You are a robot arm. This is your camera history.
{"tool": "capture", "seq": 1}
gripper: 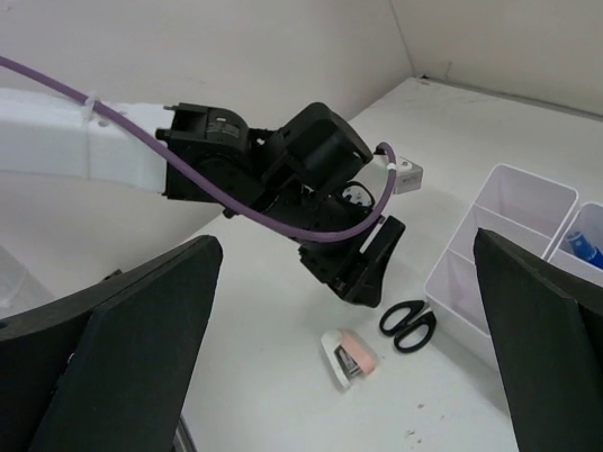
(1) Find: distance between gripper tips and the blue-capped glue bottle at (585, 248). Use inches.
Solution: 12.1
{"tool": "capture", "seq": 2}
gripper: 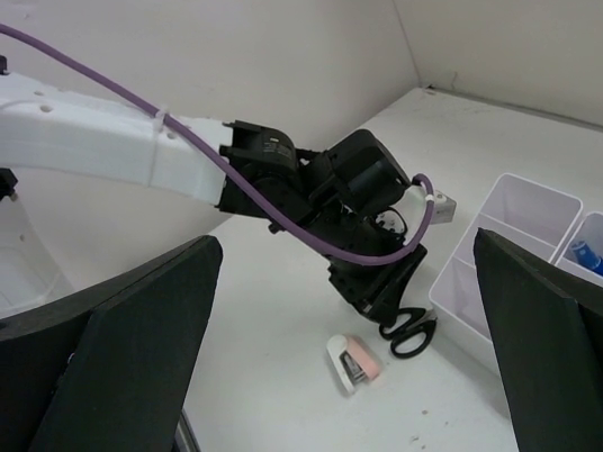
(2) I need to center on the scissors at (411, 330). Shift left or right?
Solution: right
